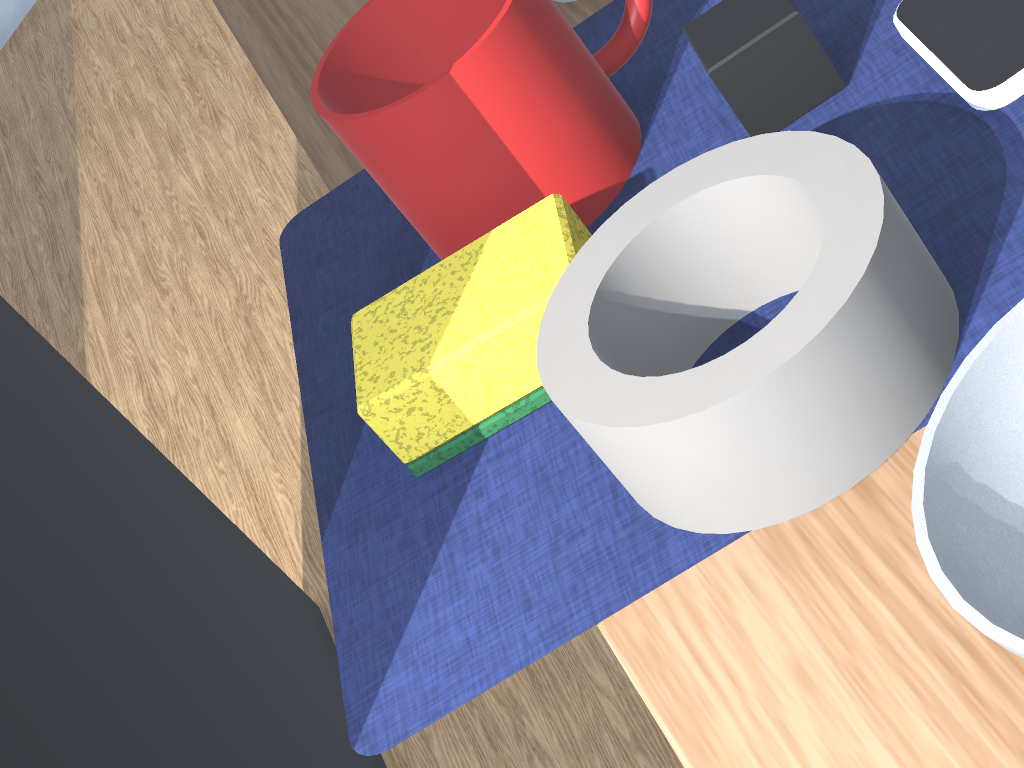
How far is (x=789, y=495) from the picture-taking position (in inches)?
22.24

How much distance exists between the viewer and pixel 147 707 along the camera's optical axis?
1366 mm

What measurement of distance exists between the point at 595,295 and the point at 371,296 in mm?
187

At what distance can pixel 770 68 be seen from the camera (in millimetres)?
684

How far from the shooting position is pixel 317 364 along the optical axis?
30.22 inches

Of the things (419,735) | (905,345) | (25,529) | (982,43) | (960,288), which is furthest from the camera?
(419,735)

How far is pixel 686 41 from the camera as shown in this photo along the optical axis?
2.534ft

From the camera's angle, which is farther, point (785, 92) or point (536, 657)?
point (785, 92)

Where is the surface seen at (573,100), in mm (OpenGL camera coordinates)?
(21, 97, -712)

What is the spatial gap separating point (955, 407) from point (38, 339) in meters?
1.392

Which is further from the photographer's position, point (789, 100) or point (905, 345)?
point (789, 100)

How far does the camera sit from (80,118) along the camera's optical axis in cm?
325.0

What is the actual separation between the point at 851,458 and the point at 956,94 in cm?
15.5

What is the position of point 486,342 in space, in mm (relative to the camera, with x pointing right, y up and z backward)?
(-8, 13, -652)

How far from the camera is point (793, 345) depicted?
21.32 inches

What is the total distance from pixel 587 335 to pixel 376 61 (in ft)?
0.679

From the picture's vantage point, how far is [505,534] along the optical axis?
2.092 feet

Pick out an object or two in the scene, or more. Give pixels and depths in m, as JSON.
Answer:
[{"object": "sponge", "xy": [463, 339], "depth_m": 0.656}]
